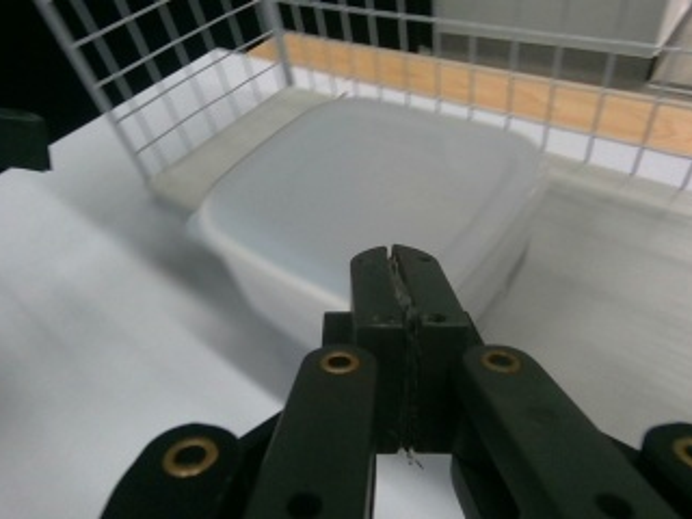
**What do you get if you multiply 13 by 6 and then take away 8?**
70

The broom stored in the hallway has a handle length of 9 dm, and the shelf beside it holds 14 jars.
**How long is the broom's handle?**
9 dm

**Depth reading at point (299, 52)? No need to be exact. Reply in plain English.**
Point (299, 52) has a depth from the camera of 47 cm.

**ok so the container located at (368, 184) and point (325, 398), which one is further away from the camera in this shot
Reply in plain English.**
Of the container located at (368, 184) and point (325, 398), the camera is farther from the container located at (368, 184).

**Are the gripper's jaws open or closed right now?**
The gripper's jaws are closed.

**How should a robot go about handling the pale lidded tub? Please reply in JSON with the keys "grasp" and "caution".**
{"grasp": "hold it by the sides or the rim", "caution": "keep it level and don't squeeze hard, since the lid could pop off"}

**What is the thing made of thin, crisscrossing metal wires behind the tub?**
It is a wire mesh, like the side of a wire basket or rack.

**Give me the depth of point (156, 128). No need to be exact. Reply in plain English.**
The photo places point (156, 128) at a depth of 42 cm.

